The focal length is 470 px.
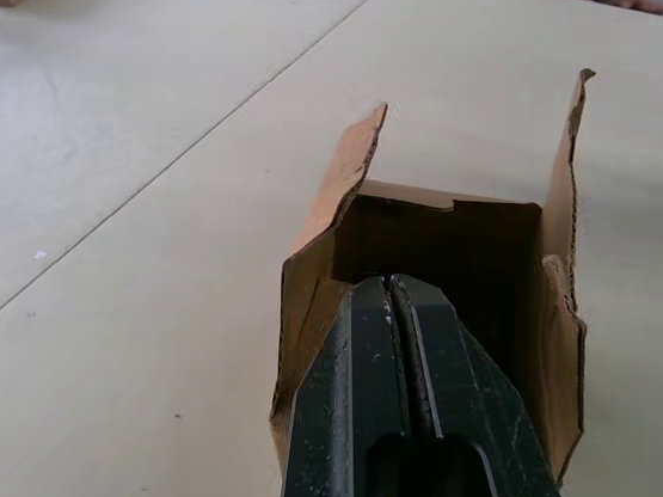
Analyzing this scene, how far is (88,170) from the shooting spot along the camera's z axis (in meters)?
0.273

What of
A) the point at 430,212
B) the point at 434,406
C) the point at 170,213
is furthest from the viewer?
the point at 170,213

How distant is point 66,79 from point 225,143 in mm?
137

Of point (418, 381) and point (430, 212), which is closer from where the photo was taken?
point (418, 381)

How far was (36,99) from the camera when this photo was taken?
31.8cm

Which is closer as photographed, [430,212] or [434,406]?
[434,406]

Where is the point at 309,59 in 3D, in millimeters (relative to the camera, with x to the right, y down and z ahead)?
(-18, -158, 393)

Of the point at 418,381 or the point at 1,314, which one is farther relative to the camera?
the point at 1,314

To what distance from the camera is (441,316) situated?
71mm

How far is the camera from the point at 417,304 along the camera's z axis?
7.3cm

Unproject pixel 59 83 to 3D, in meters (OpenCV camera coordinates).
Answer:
(-0.193, -0.117, 0.335)

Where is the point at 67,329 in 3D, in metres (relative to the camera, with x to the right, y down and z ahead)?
(-0.116, 0.035, 0.207)

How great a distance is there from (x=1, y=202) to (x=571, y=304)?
0.277 metres

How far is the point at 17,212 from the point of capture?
0.812 feet

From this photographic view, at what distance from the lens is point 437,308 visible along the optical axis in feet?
0.238

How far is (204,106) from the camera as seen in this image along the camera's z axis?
32.1 cm

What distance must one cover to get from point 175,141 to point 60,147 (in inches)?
2.65

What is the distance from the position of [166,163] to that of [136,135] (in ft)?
0.120

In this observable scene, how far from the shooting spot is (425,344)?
6.5cm

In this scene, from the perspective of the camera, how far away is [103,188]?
0.864ft

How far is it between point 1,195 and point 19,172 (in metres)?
0.020

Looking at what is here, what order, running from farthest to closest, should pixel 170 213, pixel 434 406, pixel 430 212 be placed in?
pixel 170 213
pixel 430 212
pixel 434 406

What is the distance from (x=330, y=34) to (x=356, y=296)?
0.409 meters
